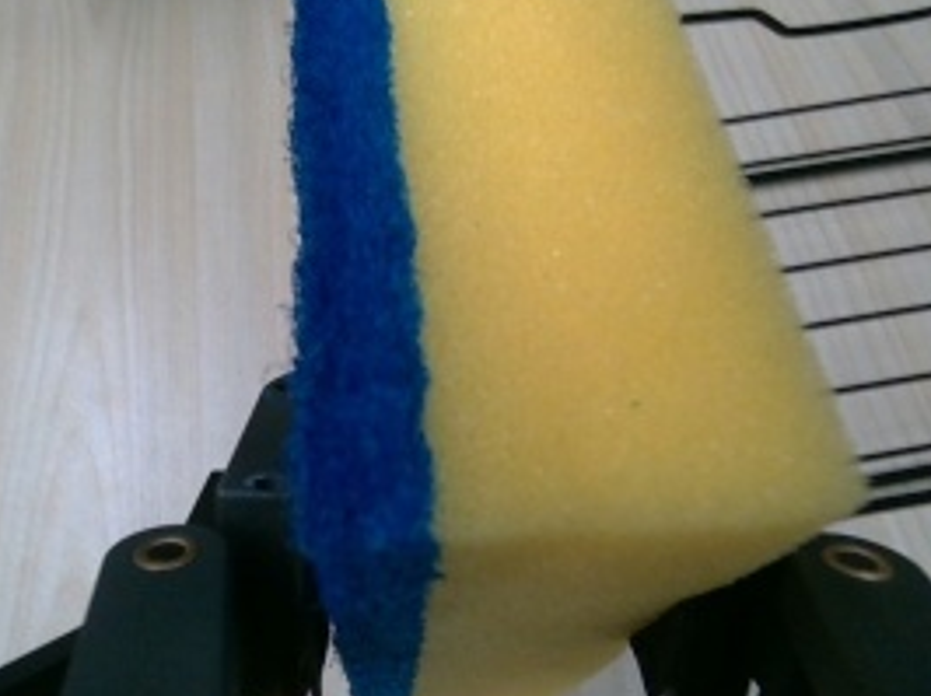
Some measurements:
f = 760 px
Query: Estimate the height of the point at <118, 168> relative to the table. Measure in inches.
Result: 0.0
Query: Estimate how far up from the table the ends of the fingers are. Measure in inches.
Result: 4.1
